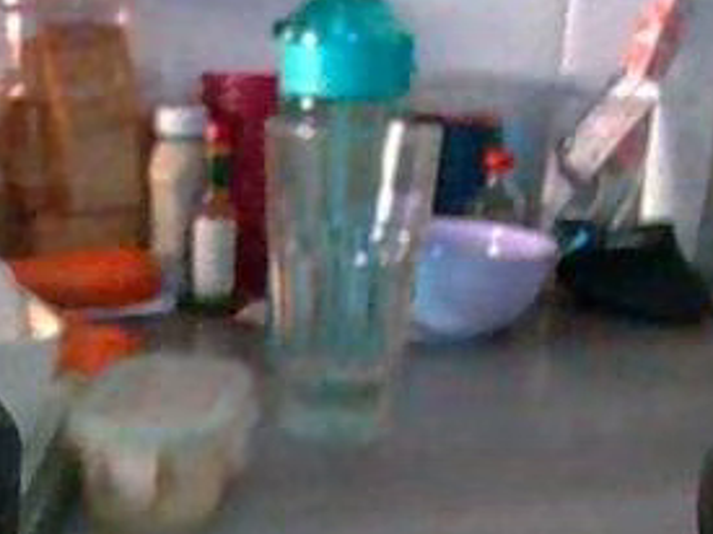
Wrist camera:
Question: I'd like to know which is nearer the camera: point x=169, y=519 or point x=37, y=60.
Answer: point x=169, y=519

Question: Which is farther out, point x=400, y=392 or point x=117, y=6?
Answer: point x=117, y=6

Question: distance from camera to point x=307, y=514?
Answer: 40.2 centimeters

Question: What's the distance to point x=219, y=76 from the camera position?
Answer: 74.1 centimeters

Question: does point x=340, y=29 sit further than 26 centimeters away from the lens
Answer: yes

